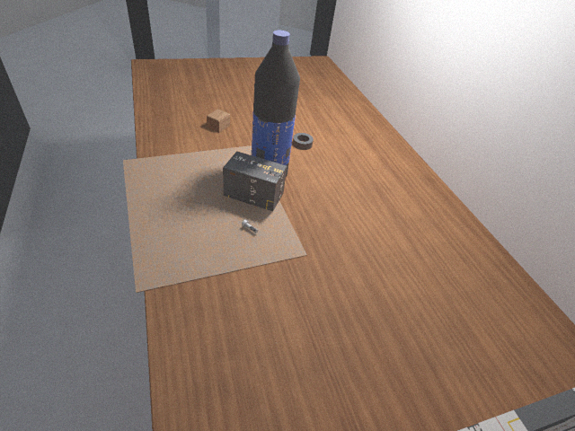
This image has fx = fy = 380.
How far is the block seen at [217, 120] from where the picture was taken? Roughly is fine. 38 inches
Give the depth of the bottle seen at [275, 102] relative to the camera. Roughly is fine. 28 inches
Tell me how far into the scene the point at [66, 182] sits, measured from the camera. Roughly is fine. 70 inches
